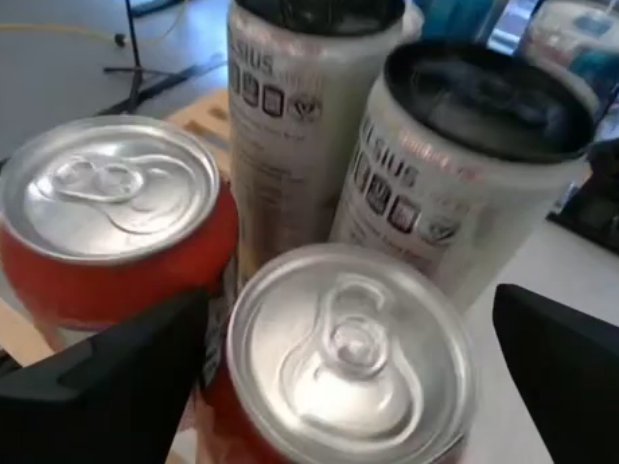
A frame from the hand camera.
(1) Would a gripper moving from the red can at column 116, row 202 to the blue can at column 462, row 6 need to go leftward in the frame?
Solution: no
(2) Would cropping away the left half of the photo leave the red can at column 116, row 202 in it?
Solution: no
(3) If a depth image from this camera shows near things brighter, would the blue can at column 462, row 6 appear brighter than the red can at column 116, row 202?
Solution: no
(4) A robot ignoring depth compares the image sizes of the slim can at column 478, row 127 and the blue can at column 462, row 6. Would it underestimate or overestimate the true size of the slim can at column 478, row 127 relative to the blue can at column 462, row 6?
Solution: overestimate
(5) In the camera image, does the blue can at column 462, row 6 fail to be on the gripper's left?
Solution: yes
